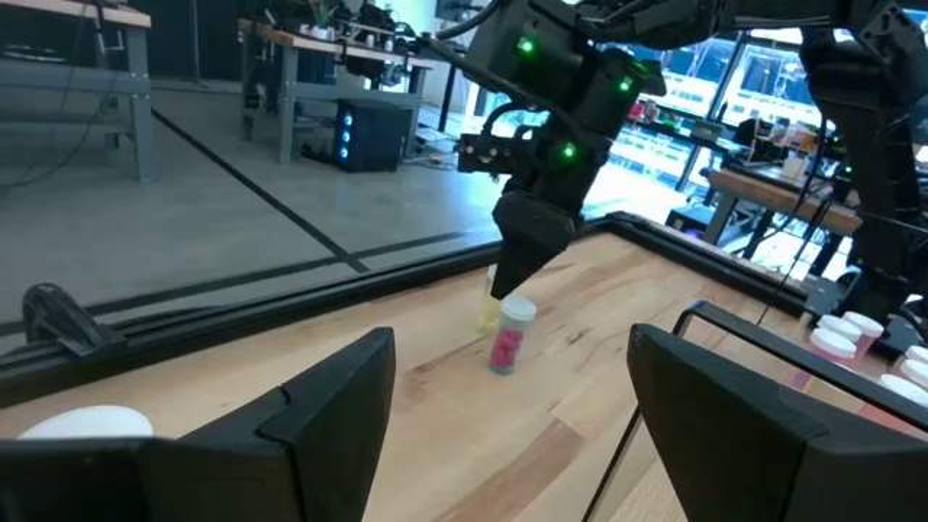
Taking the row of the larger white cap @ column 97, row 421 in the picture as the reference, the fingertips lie above it.
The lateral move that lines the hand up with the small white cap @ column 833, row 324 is 281 mm to the right.
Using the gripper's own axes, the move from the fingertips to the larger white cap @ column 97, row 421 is 162 mm to the left, 70 mm down and 60 mm forward.
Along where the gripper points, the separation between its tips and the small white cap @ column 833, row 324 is 238 mm.
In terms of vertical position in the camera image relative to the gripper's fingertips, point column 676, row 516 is further down.
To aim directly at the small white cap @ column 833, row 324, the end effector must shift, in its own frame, down.
